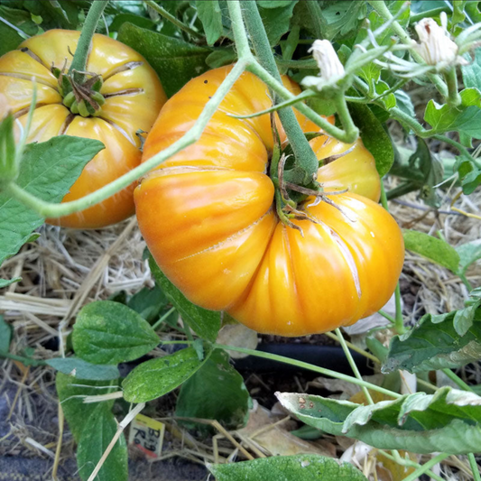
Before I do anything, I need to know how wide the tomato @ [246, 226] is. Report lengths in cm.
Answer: About 12.3 centimeters
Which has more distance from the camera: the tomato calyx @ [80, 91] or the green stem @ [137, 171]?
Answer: The tomato calyx
